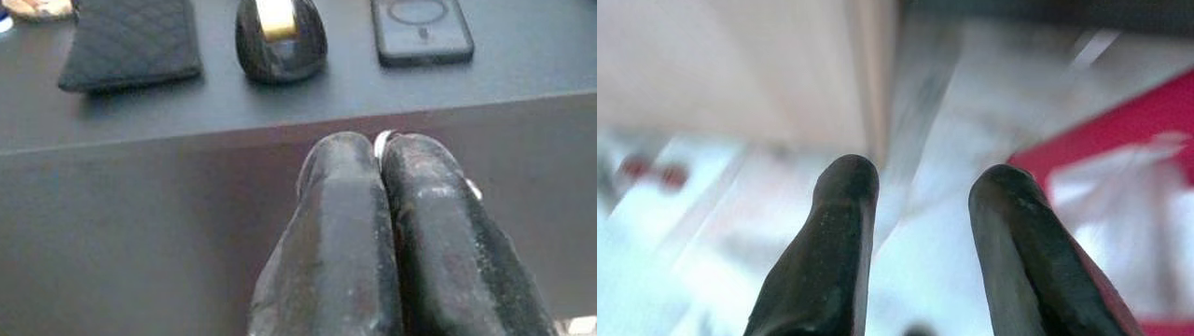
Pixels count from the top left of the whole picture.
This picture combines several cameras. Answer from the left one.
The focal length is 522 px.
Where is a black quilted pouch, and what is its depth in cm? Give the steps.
Pixel: (131, 34)
Opposite edges: (72, 41), (195, 21)
Apparent size = √((195 − 72)² + (41 − 21)²) = 125 px
Physical size ≈ 9.8 cm
Depth = focal length × physical size ÷ apparent size = 522 × 9.8 ÷ 125 = 40.9 cm
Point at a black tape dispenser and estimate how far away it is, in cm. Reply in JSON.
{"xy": [280, 34], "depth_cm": 37.4}
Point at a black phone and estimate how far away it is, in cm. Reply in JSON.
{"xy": [419, 18], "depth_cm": 42.7}
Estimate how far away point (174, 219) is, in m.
0.411
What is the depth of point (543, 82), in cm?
36.6
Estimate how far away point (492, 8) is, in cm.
45.2
